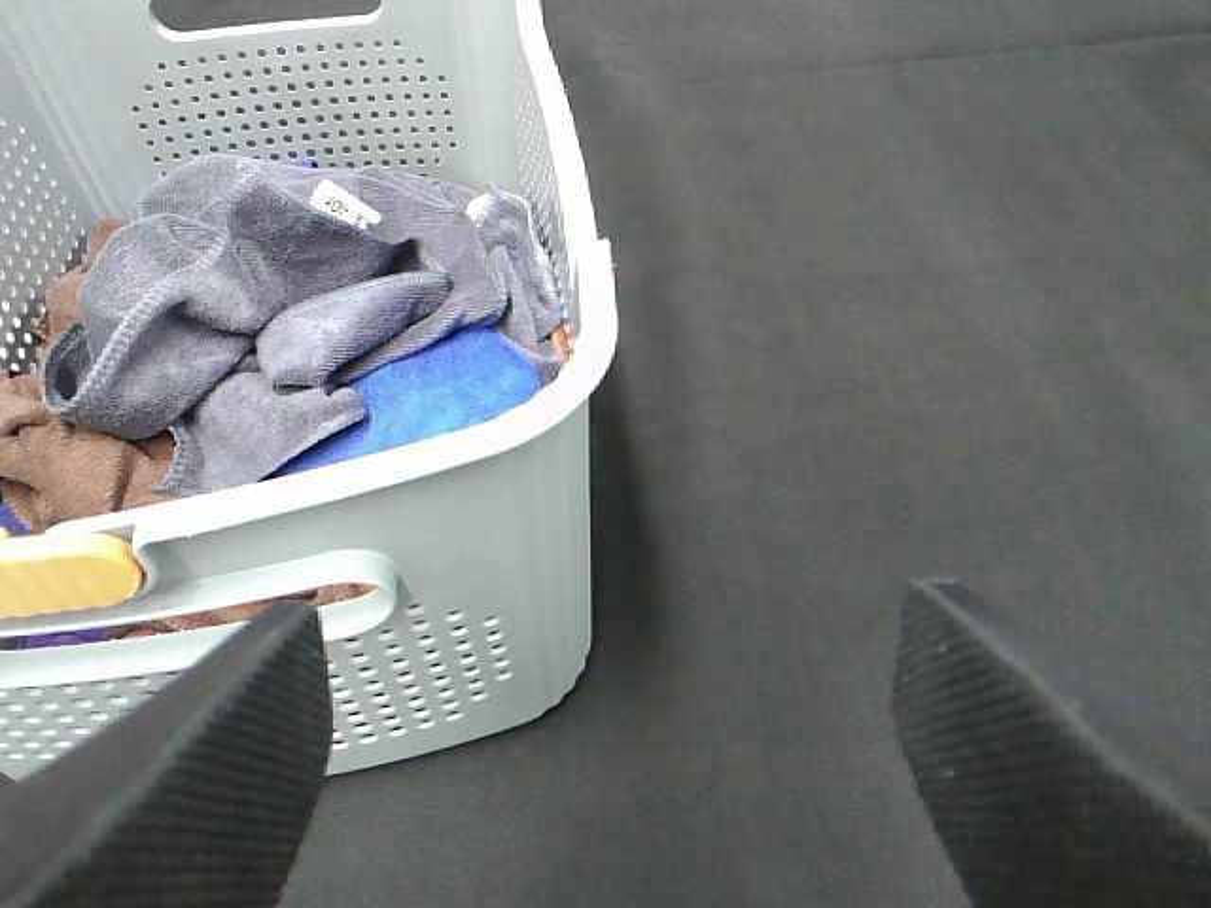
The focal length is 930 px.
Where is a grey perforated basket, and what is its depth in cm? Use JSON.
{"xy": [464, 524], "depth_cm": 24.6}
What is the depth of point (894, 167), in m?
0.613
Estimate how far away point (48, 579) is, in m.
0.210
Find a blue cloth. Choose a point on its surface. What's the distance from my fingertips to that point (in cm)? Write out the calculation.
Where the fingertips would meet: at (601, 657), depth ≈ 12.1 cm
Blue cloth: at (464, 379), depth ≈ 40.9 cm
Forward = object depth − fingertip depth = 40.9 − 12.1 = 28.8 cm
Right of the fingertips ≈ -6.0 cm
Down from the fingertips ≈ -4.6 cm
Distance = √(forward² + right² + down²) = √(28.8² + (-6.0)² + (-4.6)²) = 29.8 cm
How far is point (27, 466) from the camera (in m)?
0.371
